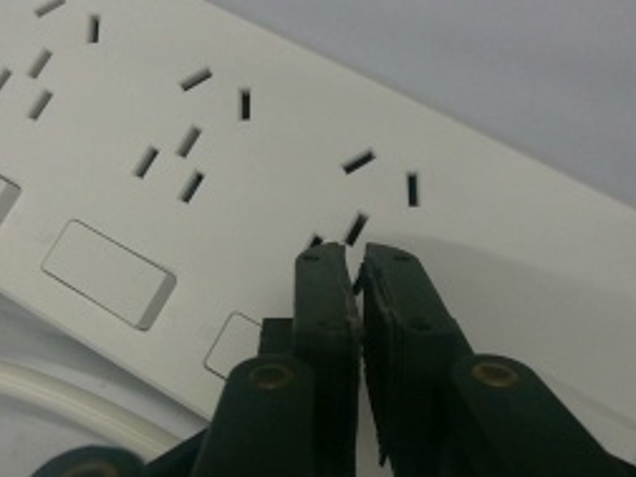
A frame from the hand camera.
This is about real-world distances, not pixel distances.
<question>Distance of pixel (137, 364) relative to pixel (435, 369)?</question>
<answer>around 7.1 centimeters</answer>
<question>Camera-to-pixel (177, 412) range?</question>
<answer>around 13.7 centimeters</answer>
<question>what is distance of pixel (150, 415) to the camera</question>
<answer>around 13.7 centimeters</answer>
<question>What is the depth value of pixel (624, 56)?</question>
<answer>around 15.3 centimeters</answer>
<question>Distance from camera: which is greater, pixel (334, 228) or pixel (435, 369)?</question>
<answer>pixel (334, 228)</answer>
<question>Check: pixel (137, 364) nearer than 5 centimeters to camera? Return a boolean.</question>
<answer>false</answer>
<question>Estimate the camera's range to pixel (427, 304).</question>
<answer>around 7.5 centimeters</answer>
